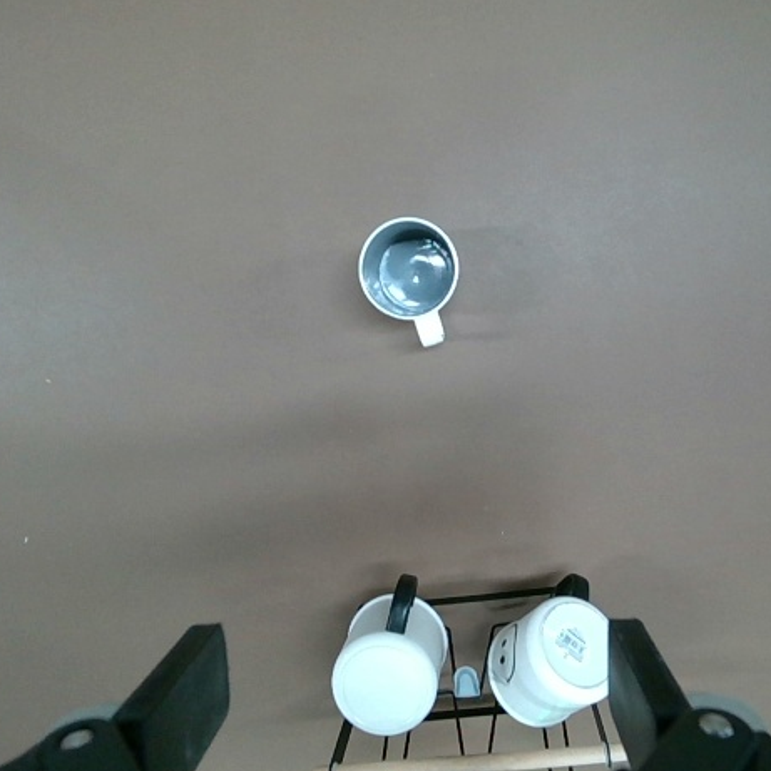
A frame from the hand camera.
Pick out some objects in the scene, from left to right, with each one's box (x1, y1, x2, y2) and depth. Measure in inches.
- white mug: [331, 575, 448, 736]; 20.3 in
- white mug: [358, 217, 460, 348]; 24.0 in
- white mug: [488, 595, 609, 728]; 20.1 in

